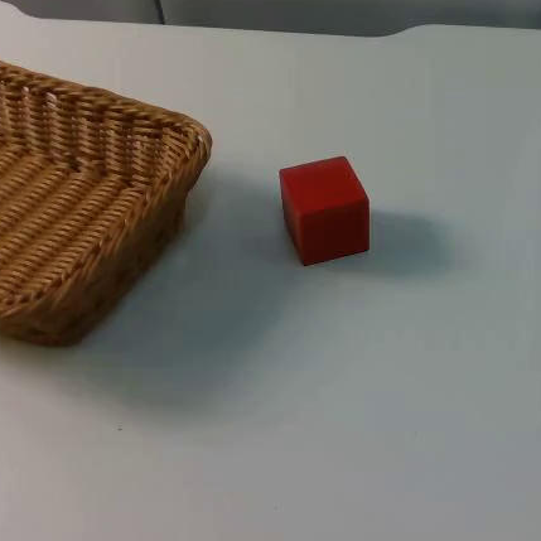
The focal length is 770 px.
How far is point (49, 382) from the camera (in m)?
0.472
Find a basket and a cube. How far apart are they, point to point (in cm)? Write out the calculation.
Basket: at (80, 175), depth ≈ 58.2 cm
Cube: at (327, 204), depth ≈ 50.3 cm
Difference across the image ≈ 19.2 cm
Depth difference = 58.2 - 50.3 = 7.9 cm
Straight-line distance = √(difference across the image² + depth difference²) = √(19.2² + 7.9²) = 20.8 cm
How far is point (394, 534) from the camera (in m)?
0.404
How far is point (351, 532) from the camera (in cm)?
40.5
